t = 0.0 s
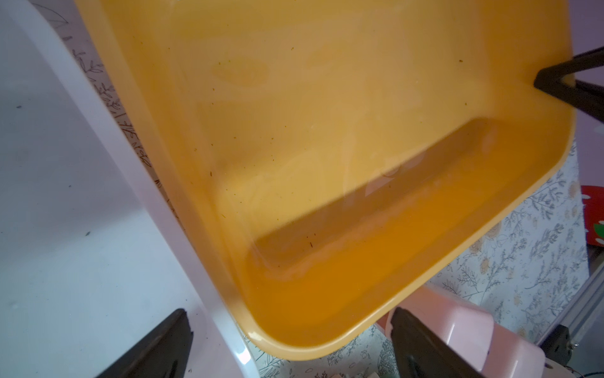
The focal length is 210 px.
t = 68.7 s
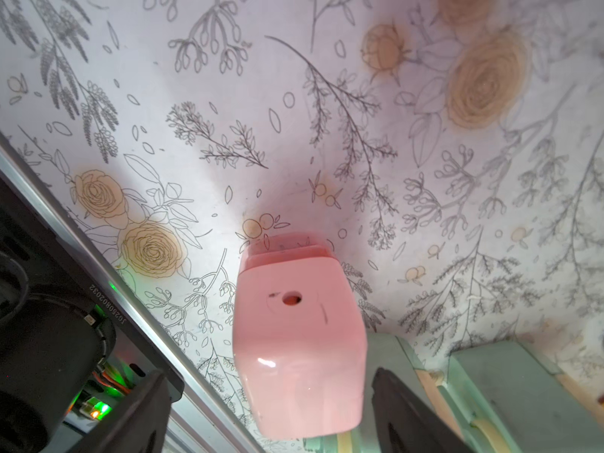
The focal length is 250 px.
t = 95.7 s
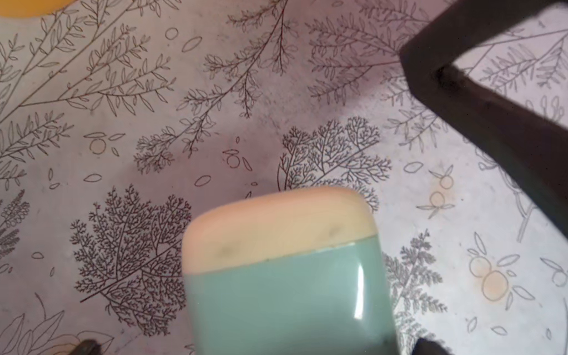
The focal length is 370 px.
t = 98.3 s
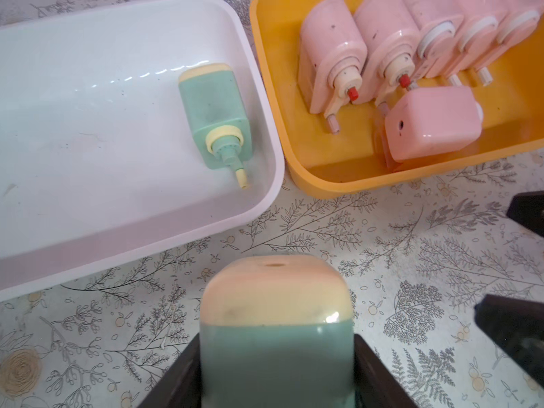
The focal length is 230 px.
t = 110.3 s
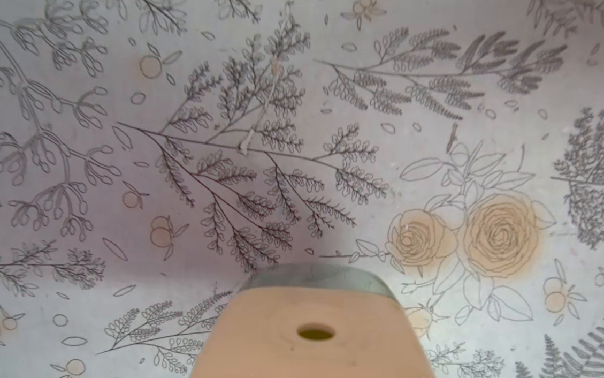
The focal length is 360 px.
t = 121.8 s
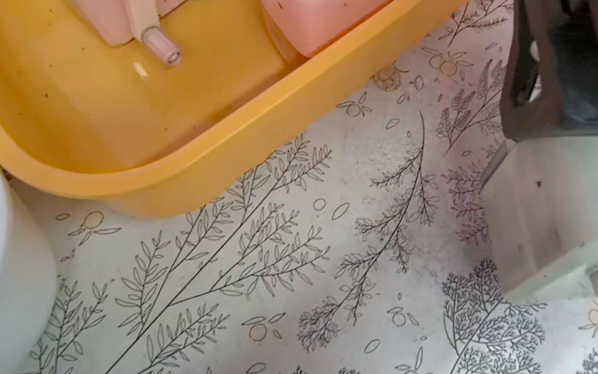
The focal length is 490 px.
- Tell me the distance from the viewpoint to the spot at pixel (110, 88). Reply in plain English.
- Around 29.2 centimeters.
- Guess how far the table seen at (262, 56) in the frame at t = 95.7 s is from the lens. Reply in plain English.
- About 17.2 centimeters from the camera.
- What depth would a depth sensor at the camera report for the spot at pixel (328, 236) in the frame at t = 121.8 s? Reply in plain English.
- 25.1 centimeters from the camera.
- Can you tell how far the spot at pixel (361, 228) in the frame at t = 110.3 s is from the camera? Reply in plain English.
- I'd estimate 16.6 centimeters.
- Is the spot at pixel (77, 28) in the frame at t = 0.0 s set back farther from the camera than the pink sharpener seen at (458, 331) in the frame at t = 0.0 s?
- No.
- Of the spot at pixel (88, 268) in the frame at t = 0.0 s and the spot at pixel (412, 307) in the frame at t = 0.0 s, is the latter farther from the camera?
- Yes.
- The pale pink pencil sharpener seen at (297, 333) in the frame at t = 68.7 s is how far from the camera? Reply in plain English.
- Around 9.6 centimeters.
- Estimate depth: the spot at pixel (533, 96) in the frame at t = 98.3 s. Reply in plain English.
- The spot at pixel (533, 96) in the frame at t = 98.3 s sits about 28.8 centimeters away.
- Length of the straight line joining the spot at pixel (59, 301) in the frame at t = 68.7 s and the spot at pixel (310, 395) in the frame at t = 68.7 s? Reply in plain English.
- Looks like 15.0 centimeters.
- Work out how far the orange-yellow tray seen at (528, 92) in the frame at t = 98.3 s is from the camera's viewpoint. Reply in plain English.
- Its depth is about 29.2 centimeters.
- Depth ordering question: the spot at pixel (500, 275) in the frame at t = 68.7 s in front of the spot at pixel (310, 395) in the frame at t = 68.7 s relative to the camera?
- No.
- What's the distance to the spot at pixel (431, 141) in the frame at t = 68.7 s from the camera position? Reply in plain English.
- That's 14.9 centimeters.
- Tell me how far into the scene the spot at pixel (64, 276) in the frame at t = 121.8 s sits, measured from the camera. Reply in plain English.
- I'd say 26.4 centimeters.
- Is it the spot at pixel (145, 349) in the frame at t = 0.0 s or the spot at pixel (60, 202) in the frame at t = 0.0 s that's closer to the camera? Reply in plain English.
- The spot at pixel (145, 349) in the frame at t = 0.0 s, by the look of it.
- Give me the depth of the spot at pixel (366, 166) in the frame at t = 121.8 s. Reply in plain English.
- Somewhere near 26.0 centimeters.
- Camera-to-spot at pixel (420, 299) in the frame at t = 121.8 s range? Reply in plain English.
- 23.3 centimeters.
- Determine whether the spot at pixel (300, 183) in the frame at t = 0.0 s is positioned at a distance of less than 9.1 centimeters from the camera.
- No.
